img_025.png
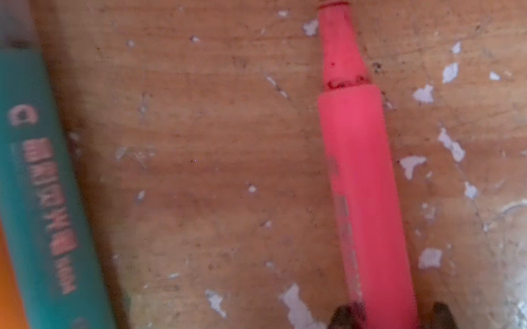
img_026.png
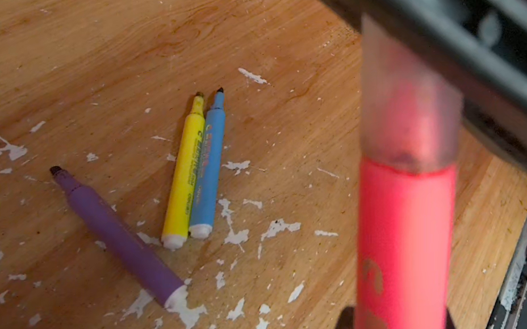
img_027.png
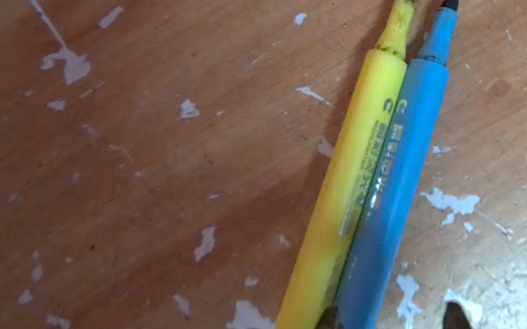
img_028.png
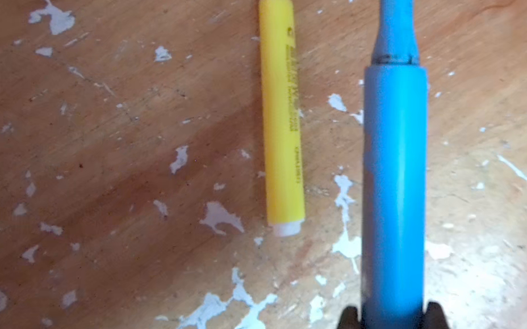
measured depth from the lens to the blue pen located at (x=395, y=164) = 8 cm
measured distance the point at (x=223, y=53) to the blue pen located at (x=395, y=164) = 13 cm
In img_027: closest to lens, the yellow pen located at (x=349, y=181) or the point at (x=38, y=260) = The yellow pen located at (x=349, y=181)
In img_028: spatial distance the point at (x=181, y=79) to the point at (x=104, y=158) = 4 cm
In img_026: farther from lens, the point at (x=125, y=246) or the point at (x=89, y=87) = The point at (x=89, y=87)
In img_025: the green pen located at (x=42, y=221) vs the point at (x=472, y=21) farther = The green pen located at (x=42, y=221)
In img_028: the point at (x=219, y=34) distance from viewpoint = 19 cm
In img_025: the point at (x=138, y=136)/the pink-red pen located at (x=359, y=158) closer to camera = The pink-red pen located at (x=359, y=158)
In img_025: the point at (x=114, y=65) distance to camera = 12 cm
